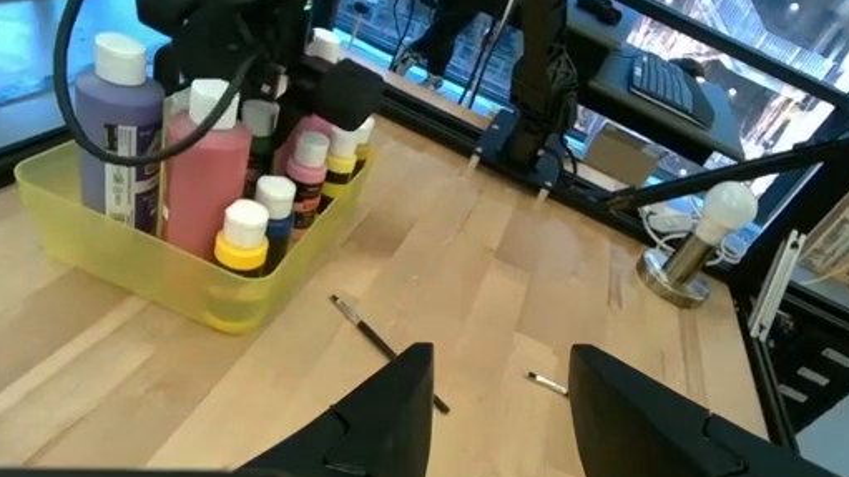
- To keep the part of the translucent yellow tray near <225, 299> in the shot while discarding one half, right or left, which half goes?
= right
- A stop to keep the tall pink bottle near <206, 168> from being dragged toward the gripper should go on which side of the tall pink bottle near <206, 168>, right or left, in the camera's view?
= right
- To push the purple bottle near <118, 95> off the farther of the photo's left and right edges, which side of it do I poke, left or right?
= left
